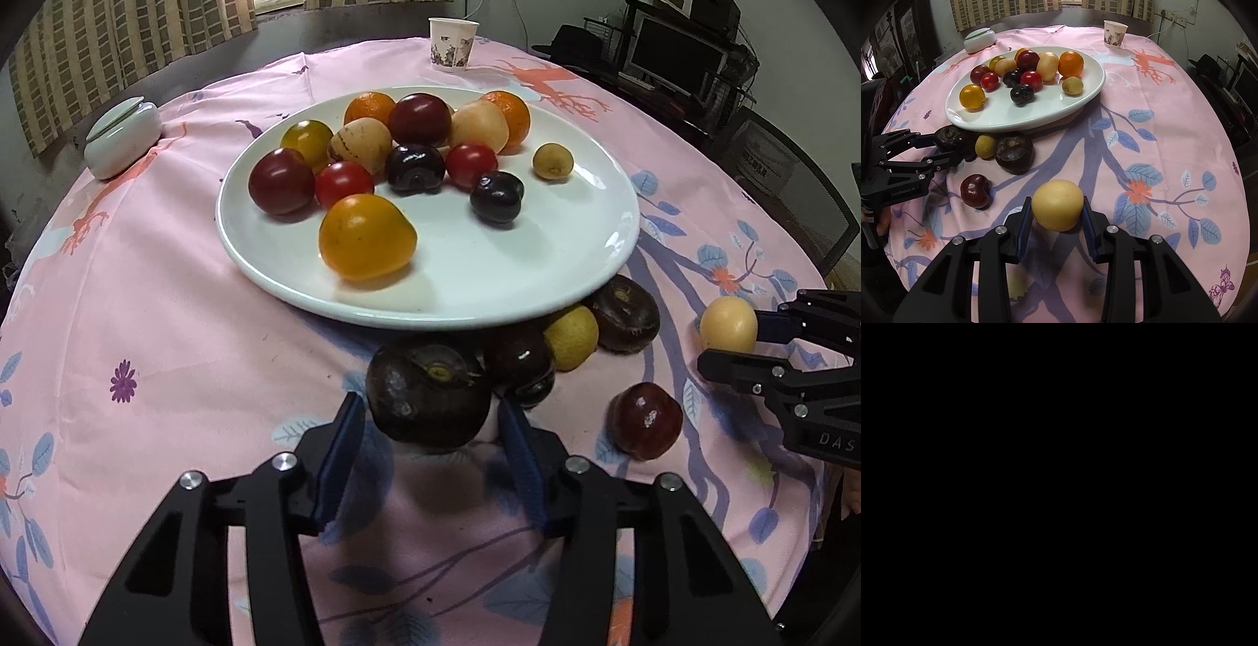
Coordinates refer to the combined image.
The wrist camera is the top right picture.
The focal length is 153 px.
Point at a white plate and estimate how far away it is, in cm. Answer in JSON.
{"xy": [1010, 124], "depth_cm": 13.4}
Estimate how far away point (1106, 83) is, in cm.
22.0
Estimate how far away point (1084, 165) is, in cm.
14.9
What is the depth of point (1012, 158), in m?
0.134
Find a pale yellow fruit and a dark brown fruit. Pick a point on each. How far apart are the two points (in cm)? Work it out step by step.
Pale yellow fruit: pixel (1056, 203), depth ≈ 9.6 cm
Dark brown fruit: pixel (946, 140), depth ≈ 14.9 cm
Offset in the image plane ≈ 14.4 cm
Depth offset = 14.9 - 9.6 = 5.3 cm
Distance = √(offset in the image plane² + depth offset²) = √(14.4² + 5.3²) = 15.3 cm
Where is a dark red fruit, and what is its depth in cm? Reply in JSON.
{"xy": [975, 189], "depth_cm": 12.0}
